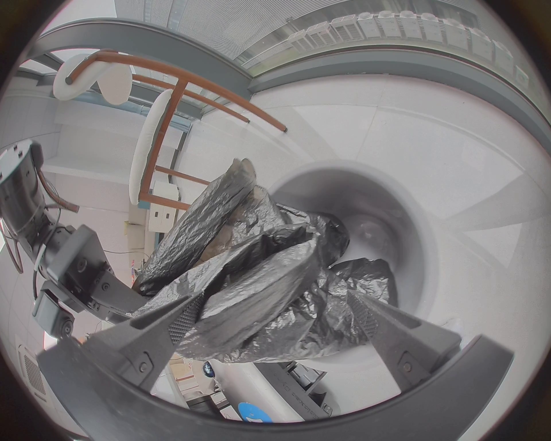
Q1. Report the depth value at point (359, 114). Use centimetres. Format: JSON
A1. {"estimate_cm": 32}

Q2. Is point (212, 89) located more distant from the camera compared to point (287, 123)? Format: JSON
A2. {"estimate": false}

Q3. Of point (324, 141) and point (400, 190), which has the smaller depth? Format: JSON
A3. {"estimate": "point (400, 190)"}

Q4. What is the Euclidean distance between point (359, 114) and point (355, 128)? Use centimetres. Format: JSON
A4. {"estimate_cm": 5}

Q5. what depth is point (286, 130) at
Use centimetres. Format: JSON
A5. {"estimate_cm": 50}

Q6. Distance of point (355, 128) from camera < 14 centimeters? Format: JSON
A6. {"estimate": false}

